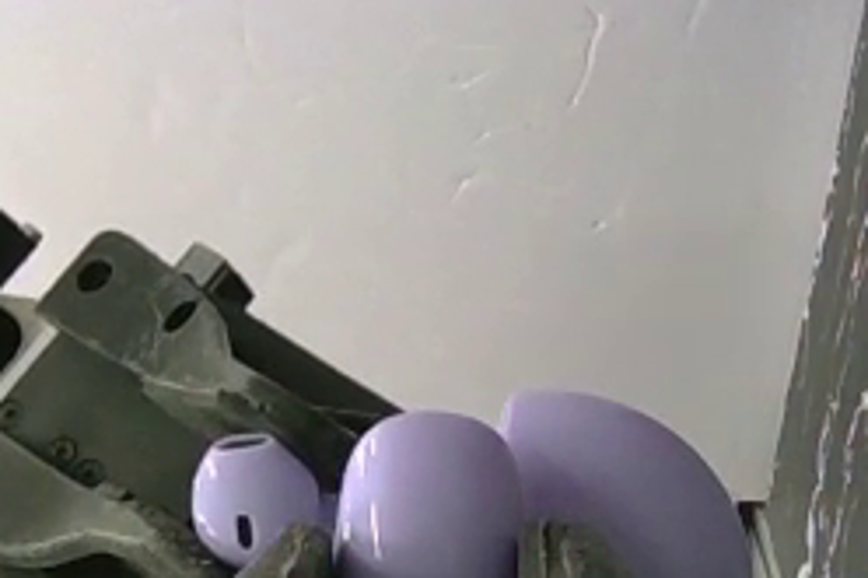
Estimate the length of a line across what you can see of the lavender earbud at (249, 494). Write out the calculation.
Actual span ≈ 1.6 cm
Endpoints: (193, 525), (304, 466)
Span in the image = √((304 − 193)² + (525 − 466)²) = 126 px
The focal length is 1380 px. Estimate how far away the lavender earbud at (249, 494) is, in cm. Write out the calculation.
Distance from the camera = focal length × actual span / span in the image = 1380 × 1.6 / 126 = 17.5 cm
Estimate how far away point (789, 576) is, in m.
0.75
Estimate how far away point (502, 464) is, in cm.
14.9
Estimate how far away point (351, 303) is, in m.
0.83
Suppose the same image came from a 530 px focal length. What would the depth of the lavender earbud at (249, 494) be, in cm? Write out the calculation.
Distance from the camera = focal length × actual span / span in the image = 530 × 1.6 / 126 = 6.7 cm
